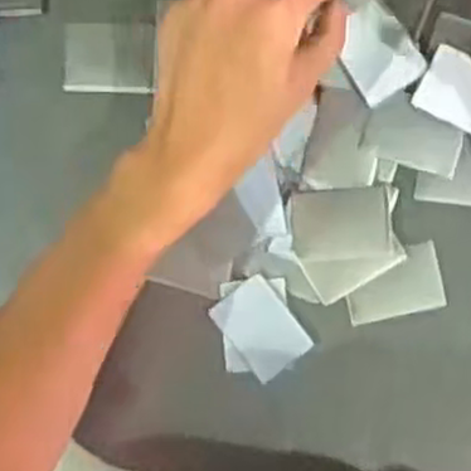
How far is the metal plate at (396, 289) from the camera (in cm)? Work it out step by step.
Edge pixels: (345, 298), (442, 276)
Physical size ≈ 5.0 cm
Apparent size = sqrt((442 - 345)^2 + (298 - 276)^2) = 99 px
Focal length ≈ 920 px
Depth = focal length * physical size / apparent size = 920 * 5.0 / 99 = 46.5 cm
